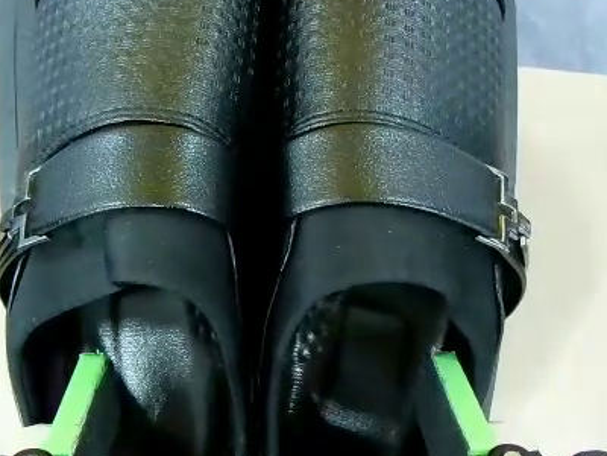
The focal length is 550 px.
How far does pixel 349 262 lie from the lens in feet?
0.367

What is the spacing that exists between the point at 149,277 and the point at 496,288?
0.079 m

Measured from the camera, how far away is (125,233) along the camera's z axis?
10.7cm

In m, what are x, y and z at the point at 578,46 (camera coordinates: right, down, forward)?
(0.656, -0.416, 1.137)

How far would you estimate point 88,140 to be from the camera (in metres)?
0.114

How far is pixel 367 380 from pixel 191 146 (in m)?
0.067

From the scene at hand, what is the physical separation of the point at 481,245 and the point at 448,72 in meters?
0.046

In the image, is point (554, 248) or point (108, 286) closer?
point (108, 286)

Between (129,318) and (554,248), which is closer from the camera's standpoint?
(129,318)

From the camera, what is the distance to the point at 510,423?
0.304 metres

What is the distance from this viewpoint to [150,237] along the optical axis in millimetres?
108

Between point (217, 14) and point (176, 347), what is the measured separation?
0.084m

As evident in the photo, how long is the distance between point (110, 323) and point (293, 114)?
0.213ft

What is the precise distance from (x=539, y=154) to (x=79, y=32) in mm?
275

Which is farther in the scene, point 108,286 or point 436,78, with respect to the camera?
point 436,78

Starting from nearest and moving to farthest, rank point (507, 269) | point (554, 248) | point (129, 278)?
point (129, 278) < point (507, 269) < point (554, 248)

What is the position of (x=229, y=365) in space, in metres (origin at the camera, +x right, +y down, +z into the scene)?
(-0.016, 0.030, 0.115)

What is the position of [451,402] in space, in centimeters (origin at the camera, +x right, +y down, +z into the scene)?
(3.1, 3.7, 10.9)

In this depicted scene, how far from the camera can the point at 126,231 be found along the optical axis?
10.7cm

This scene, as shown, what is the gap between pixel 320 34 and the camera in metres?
0.137

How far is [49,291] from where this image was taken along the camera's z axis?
0.358 feet

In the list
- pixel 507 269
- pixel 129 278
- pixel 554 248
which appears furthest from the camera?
pixel 554 248

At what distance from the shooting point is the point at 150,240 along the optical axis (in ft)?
0.353
